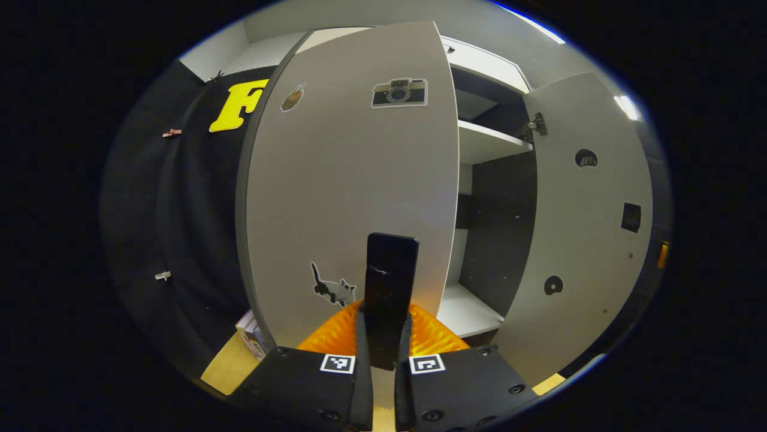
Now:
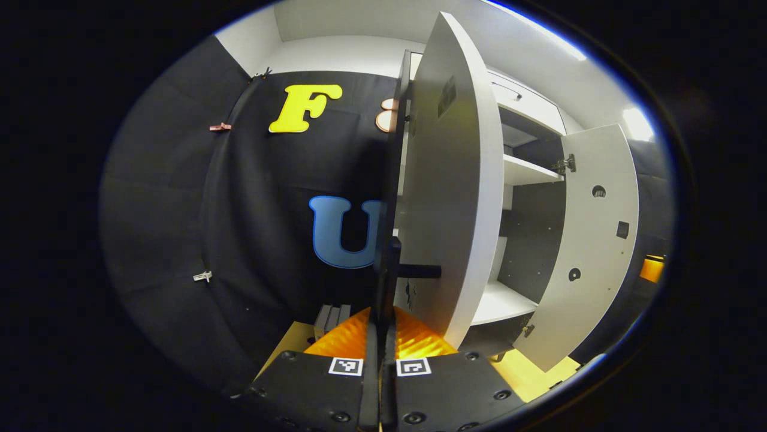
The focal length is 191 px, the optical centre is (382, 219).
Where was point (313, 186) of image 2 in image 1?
hidden
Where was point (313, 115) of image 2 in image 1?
[248, 110]
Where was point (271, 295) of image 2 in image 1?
[221, 294]
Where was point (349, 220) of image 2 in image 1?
hidden
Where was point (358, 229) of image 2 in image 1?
hidden
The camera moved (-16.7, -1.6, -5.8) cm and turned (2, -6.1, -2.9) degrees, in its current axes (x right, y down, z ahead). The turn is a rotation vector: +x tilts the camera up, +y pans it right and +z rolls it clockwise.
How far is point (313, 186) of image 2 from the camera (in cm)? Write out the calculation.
Same point in image 1: hidden, so can't triangulate
Estimated depth ~ 65.8 cm
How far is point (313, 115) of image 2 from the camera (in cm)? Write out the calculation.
Same point in image 1: (248, 110)
Lens distortion: too large to triangulate
Estimated depth ~ 62.7 cm
